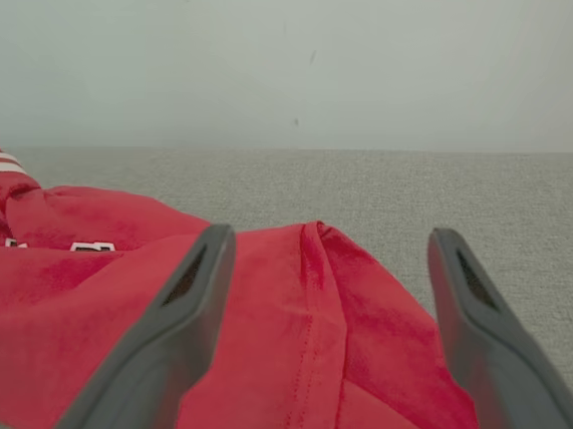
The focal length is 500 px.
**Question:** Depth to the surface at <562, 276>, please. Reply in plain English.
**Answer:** The surface at <562, 276> lies at roughly 26.3 cm from the camera.

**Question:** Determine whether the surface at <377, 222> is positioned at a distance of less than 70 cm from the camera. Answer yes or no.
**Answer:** Yes

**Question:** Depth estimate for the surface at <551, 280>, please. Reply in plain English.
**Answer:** The depth of the surface at <551, 280> is 26.1 cm.

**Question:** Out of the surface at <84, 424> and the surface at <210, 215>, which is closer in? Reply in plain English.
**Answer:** Comparing how far the surface at <84, 424> and the surface at <210, 215> are from the camera, the nearer is the surface at <84, 424>.

